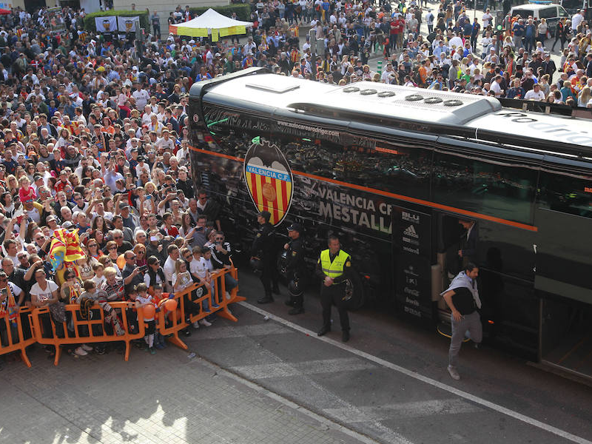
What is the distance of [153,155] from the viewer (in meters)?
15.2

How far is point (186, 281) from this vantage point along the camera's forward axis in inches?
415

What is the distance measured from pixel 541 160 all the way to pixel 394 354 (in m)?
3.50

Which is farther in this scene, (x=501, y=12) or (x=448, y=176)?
(x=501, y=12)

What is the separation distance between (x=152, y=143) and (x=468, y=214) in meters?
9.41

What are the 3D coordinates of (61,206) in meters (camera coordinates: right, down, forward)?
(-4.22, -0.29, 12.75)

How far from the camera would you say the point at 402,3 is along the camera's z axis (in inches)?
1598

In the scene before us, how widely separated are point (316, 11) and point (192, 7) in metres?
8.10

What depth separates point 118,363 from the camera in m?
10.1

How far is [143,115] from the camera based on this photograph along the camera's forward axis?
1894 centimetres

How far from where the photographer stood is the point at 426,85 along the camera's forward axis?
2223 centimetres

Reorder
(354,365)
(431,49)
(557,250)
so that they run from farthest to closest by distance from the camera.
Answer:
(431,49) → (354,365) → (557,250)

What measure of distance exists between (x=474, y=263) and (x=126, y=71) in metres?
19.8

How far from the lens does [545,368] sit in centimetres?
938

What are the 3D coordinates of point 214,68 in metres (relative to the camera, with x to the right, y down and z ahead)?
(-3.02, -5.66, 26.14)

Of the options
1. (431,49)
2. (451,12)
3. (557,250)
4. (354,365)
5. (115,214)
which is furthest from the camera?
(451,12)

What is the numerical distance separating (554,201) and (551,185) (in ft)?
0.62

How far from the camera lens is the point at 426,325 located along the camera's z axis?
33.3ft

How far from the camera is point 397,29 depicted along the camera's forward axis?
32.1m

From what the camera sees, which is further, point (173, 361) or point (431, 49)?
point (431, 49)

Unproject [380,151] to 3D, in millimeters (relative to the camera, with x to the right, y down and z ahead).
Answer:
(1177, -982, 9872)

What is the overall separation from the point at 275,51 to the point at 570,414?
2450 cm

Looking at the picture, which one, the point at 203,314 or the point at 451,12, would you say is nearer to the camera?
the point at 203,314
